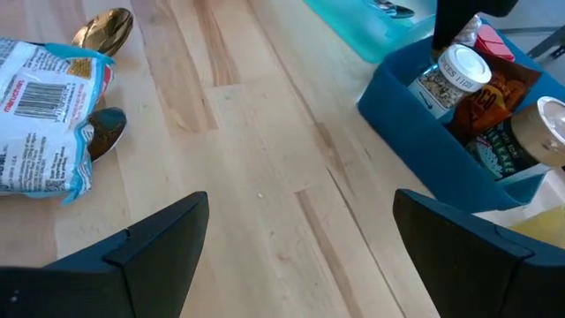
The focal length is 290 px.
Image-frame vertical shift to point the jaws at the yellow patterned label seen at (81, 64)	up
the packet seen at (56, 75) vertical alignment error from the gripper axis, hand camera (millimeters)	up: 40
lateral correction for the blue bin seen at (448, 170) (millimeters)	right: 154
